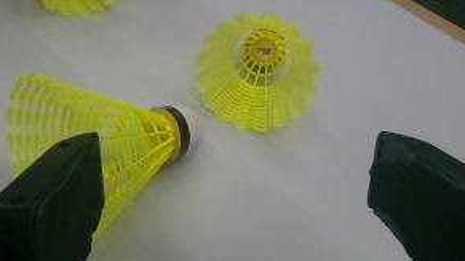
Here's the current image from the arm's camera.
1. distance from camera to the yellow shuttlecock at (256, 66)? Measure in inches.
9.1 inches
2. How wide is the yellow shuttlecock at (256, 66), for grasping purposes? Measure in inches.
2.4 inches
